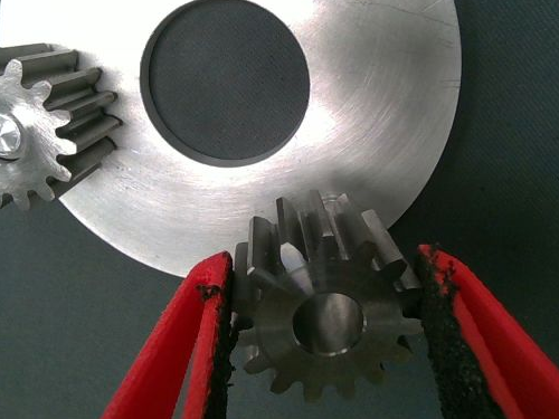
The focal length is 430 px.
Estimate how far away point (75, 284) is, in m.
0.156
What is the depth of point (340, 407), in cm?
16.8
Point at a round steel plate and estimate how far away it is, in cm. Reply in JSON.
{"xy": [395, 55], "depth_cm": 12.3}
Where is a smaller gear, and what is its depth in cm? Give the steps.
Position in the image: (322, 316)
Endpoints: (315, 191), (334, 387)
Size in pixels = sqrt((334 - 315)^2 + (387 - 191)^2) = 197 px
Real size: about 4.3 cm
Depth = focal length * real size / size in pixels = 430 * 4.3 / 197 = 9.4 cm
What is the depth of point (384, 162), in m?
0.132
